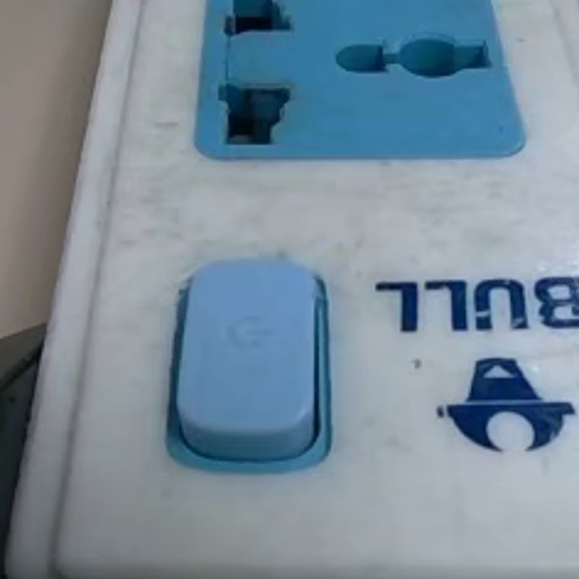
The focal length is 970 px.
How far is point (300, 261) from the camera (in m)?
0.09
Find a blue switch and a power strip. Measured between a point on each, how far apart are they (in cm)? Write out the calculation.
Blue switch: at (249, 366), depth ≈ 7.5 cm
Power strip: at (381, 452), depth ≈ 7.4 cm
Gap in the image plane ≈ 1.2 cm
Depth gap = 7.5 - 7.4 = 0.1 cm
Distance = √(gap in the image plane² + depth gap²) = √(1.2² + 0.1²) = 1.2 cm
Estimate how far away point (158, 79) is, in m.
0.10
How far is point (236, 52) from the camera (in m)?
0.10
